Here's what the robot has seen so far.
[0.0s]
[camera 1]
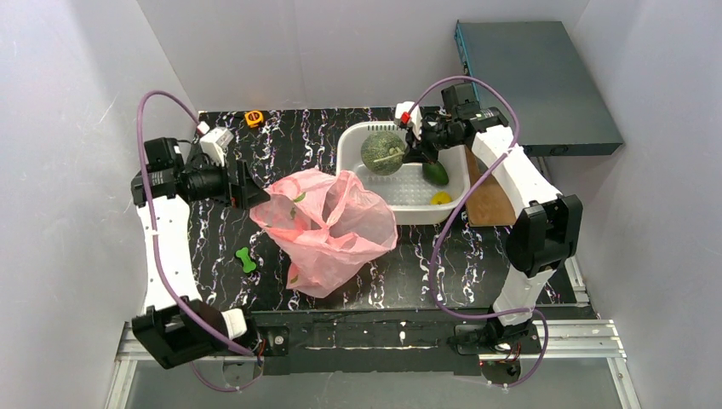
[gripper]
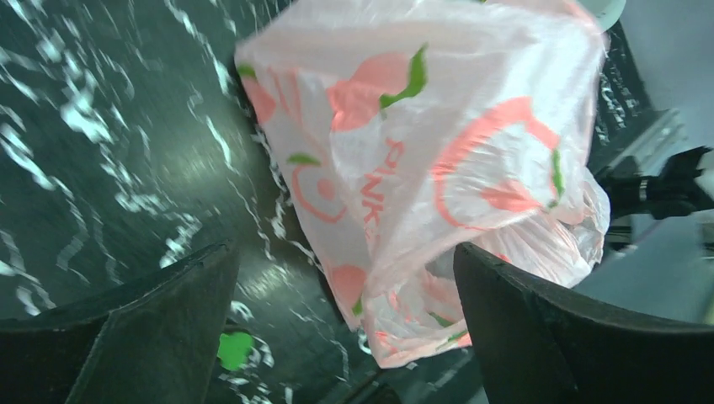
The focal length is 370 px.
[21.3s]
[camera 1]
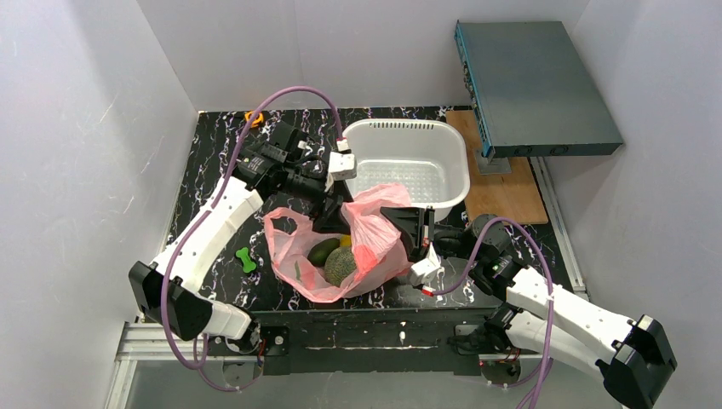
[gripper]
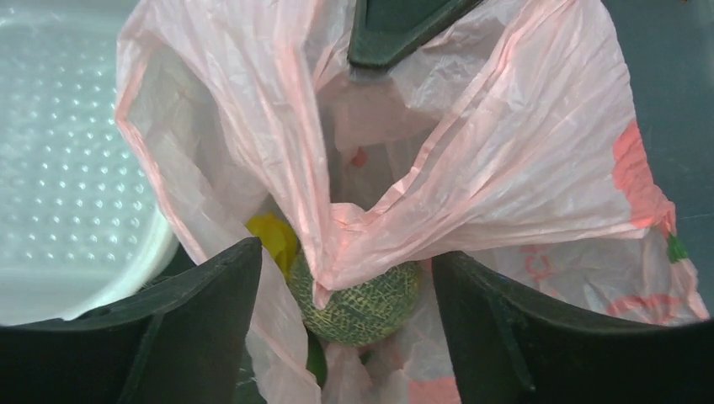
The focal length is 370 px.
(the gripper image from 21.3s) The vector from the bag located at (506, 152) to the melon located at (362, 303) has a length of 196 mm.
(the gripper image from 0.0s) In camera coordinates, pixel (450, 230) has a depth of 188 mm.
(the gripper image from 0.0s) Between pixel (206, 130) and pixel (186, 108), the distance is 27 mm.
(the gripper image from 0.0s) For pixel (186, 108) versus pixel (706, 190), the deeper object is pixel (706, 190).
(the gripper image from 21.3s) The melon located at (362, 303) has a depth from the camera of 280 mm.
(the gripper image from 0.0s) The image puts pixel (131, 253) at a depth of 320 mm.
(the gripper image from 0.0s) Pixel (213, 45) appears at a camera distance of 357 mm.
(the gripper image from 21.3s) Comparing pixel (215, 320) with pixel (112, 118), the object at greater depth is pixel (112, 118).
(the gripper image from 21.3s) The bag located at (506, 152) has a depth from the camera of 111 mm.
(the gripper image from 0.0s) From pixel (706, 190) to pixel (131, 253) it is 698 mm.
